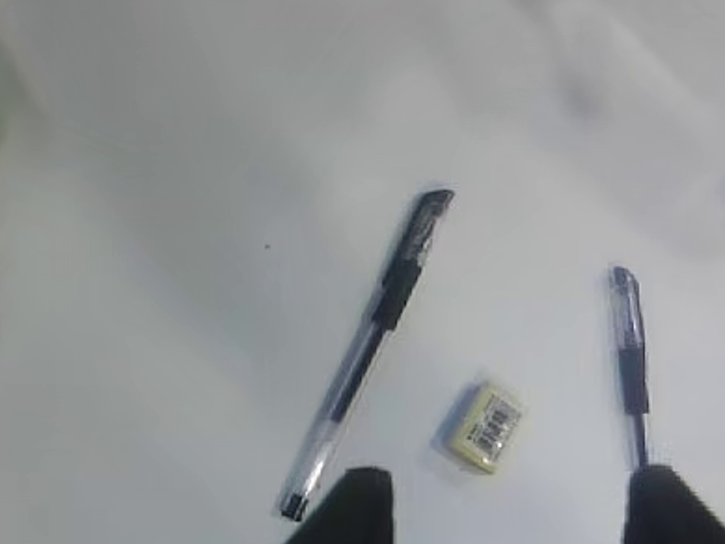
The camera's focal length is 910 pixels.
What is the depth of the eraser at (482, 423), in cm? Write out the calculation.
Actual size ≈ 3.4 cm
Endpoints: (463, 462), (500, 388)
Size in the image = √((500 − 463)² + (462 − 388)²) = 83 px
Depth = focal length × actual size / size in the image = 910 × 3.4 / 83 = 37.3 cm
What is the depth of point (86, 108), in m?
0.349
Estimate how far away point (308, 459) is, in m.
0.351
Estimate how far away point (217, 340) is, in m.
0.348
